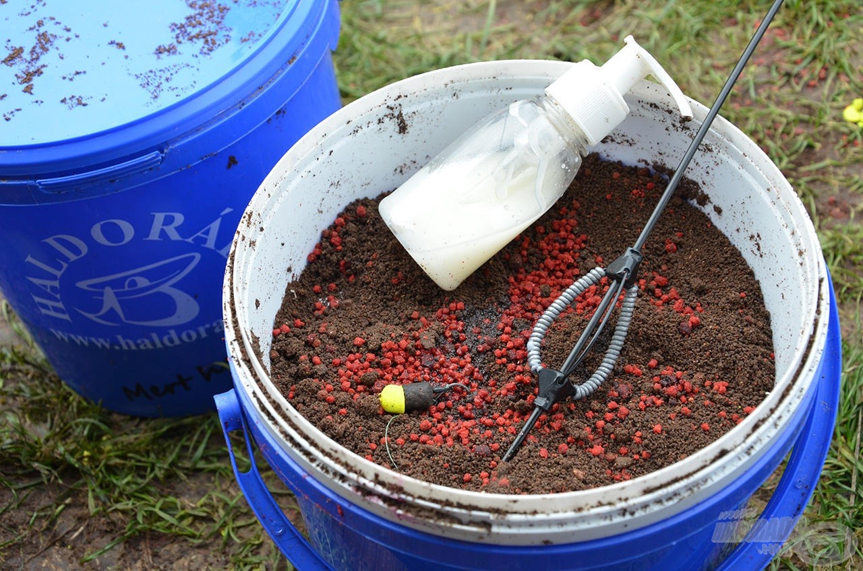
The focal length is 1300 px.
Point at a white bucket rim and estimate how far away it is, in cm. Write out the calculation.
Location: (521, 508)
Opposite edges: (228, 318), (793, 413)
Apparent size = sqrt((793 - 228)^2 + (413 - 318)^2) = 573 px
Real size ≈ 24.7 cm
Depth = focal length * real size / apparent size = 1300 * 24.7 / 573 = 56.0 cm
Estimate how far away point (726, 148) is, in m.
0.682
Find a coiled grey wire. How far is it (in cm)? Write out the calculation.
Location: (612, 345)
Opposite edges: (538, 373), (632, 286)
Apparent size = sqrt((632 - 538)^2 + (373 - 286)^2) = 128 px
Real size ≈ 6.4 cm
Depth = focal length * real size / apparent size = 1300 * 6.4 / 128 = 65.0 cm
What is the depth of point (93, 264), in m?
0.701
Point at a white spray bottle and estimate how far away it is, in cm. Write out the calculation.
Location: (512, 165)
Opposite edges: (408, 251), (652, 57)
Apparent size = sqrt((652 - 408)^2 + (251 - 57)^2) = 312 px
Real size ≈ 16.6 cm
Depth = focal length * real size / apparent size = 1300 * 16.6 / 312 = 69.2 cm
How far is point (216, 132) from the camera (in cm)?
67.3
